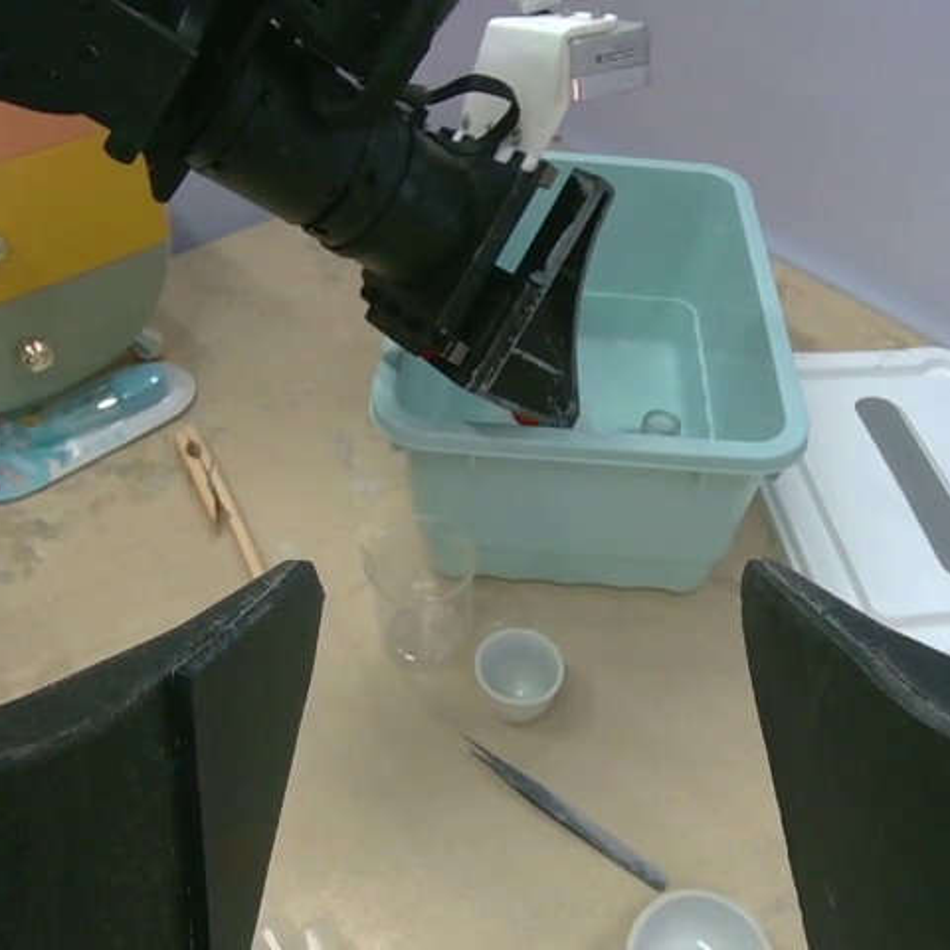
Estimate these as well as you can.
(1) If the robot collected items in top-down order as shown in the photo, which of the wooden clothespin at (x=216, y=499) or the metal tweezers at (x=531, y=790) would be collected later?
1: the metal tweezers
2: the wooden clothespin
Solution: 1
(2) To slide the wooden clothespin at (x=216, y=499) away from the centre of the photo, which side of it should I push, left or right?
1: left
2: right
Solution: 2
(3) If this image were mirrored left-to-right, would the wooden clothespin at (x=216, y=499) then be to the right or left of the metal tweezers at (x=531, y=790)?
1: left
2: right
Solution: 2
